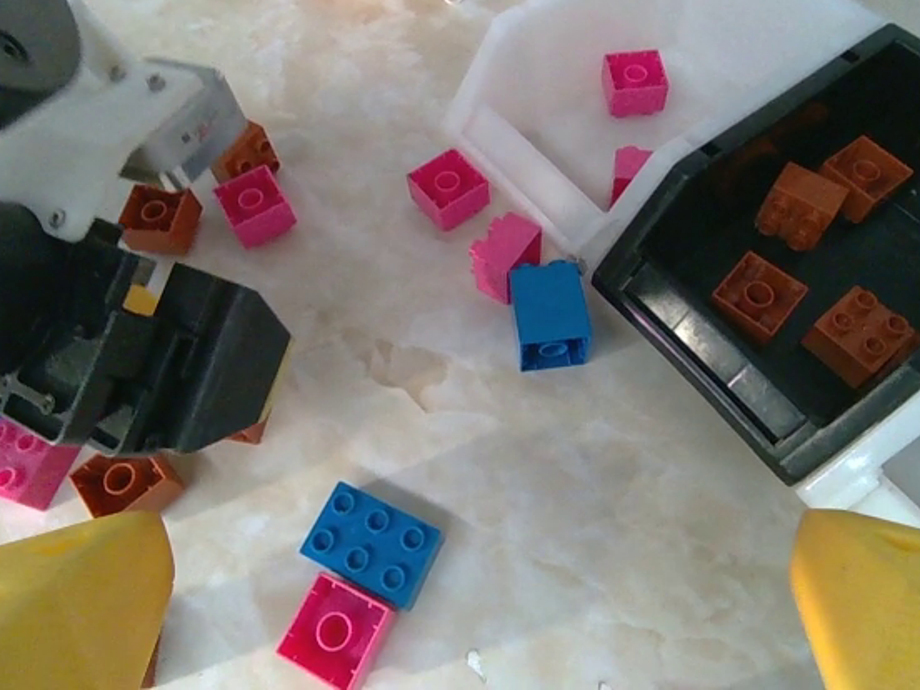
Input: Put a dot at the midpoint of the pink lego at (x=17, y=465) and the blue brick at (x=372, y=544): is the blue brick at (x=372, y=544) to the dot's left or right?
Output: right
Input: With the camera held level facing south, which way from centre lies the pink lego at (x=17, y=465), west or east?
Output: east
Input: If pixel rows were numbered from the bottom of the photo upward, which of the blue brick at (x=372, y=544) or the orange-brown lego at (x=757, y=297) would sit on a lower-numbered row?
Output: the blue brick
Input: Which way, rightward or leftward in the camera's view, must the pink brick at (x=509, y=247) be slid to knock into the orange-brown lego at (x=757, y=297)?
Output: rightward
